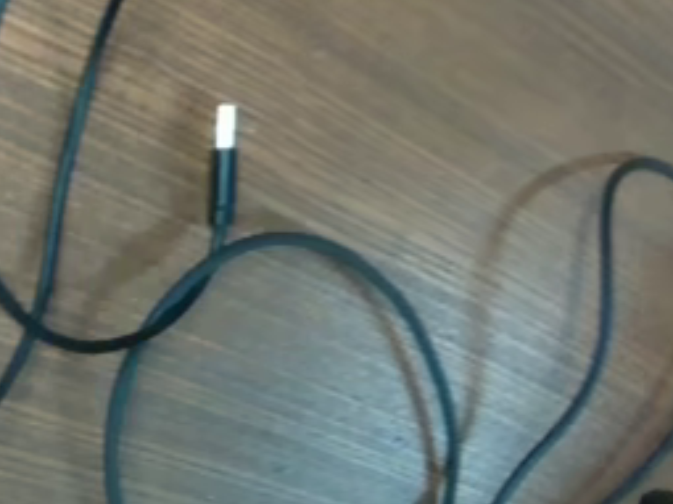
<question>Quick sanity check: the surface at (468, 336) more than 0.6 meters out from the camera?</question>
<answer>no</answer>
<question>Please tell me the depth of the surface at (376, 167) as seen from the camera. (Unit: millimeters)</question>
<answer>281 millimeters from the camera.</answer>
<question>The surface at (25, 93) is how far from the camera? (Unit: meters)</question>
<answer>It's roughly 0.221 meters from the lens.</answer>
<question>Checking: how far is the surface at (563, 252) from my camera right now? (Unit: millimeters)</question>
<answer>Looks like 328 millimeters.</answer>
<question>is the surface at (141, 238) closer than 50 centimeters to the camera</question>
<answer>yes</answer>
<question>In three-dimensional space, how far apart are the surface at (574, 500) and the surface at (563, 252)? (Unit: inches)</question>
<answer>It's about 3.8 inches.</answer>
